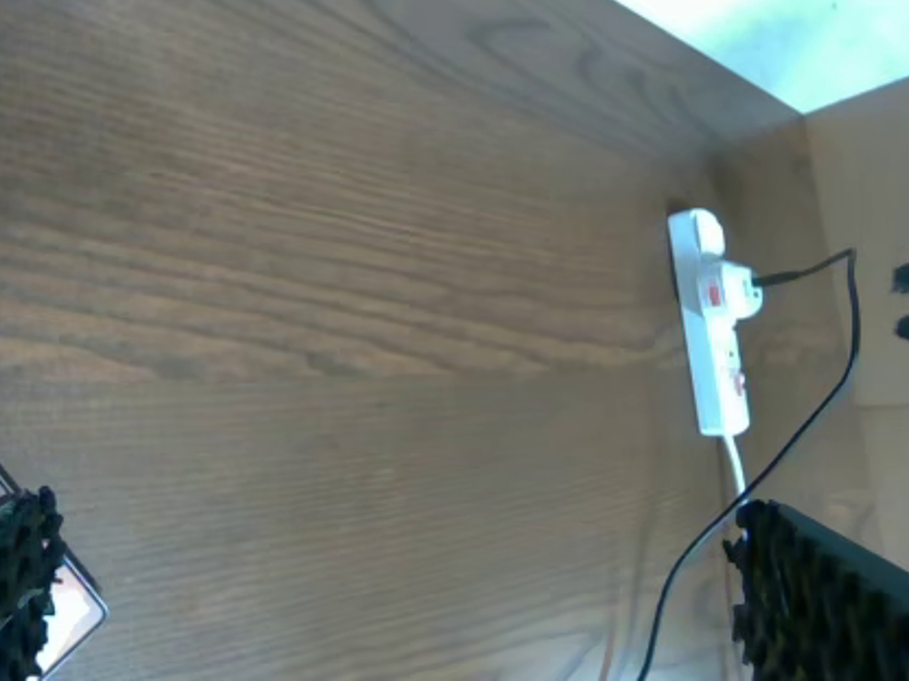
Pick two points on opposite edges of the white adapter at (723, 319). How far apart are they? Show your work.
Physical size ≈ 20.4 cm
Edges: (706, 212), (741, 432)
Apparent size = √((741 − 706)² + (432 − 212)²) = 223 px
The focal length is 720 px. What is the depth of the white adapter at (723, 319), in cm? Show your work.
Depth = focal length × physical size / apparent size = 720 × 20.4 / 223 = 65.9 cm
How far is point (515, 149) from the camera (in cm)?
53.5
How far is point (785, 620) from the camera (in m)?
0.087
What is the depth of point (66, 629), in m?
0.265
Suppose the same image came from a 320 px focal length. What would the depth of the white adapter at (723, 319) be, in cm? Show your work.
Depth = focal length × physical size / apparent size = 320 × 20.4 / 223 = 29.3 cm
